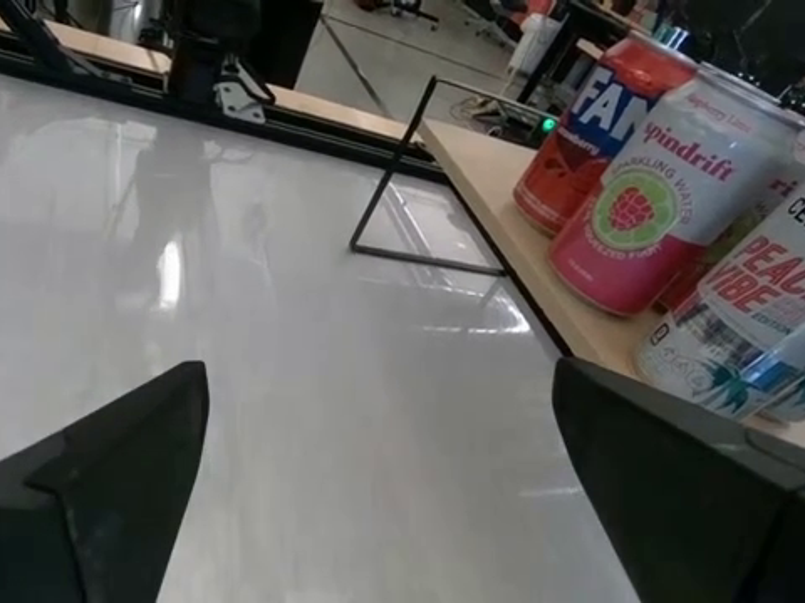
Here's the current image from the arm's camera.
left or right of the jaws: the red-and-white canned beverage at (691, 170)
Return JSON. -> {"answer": "right"}
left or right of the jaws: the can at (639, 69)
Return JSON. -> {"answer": "right"}
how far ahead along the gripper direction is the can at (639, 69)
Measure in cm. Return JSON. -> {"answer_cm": 23.3}
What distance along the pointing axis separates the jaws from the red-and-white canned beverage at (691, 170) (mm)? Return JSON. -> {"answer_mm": 167}
